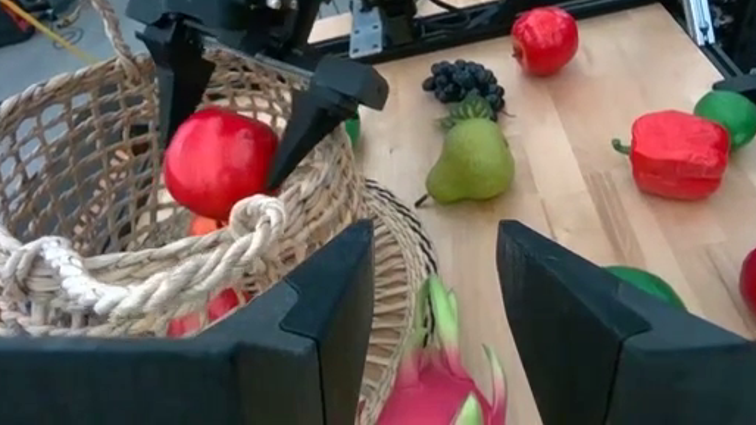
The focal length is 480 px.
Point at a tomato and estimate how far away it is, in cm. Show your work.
Position in the image: (544, 33)
Edge pixels: (545, 8), (545, 75)
Size in the image = 75 - 8 = 67 px
Real size ≈ 8.2 cm
Depth = focal length · real size / size in the image = 480 · 8.2 / 67 = 58.7 cm
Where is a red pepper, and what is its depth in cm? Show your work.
Position in the image: (678, 150)
Edge pixels: (660, 194), (679, 113)
Size in the image = √((679 - 660)² + (194 - 113)²) = 83 px
Real size ≈ 7.5 cm
Depth = focal length · real size / size in the image = 480 · 7.5 / 83 = 43.4 cm
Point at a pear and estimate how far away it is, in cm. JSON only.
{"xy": [472, 169], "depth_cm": 46.0}
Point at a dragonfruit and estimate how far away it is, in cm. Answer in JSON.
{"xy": [437, 397], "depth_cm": 29.8}
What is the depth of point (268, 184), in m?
0.317
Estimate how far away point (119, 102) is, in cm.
45.2
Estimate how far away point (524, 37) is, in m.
0.578
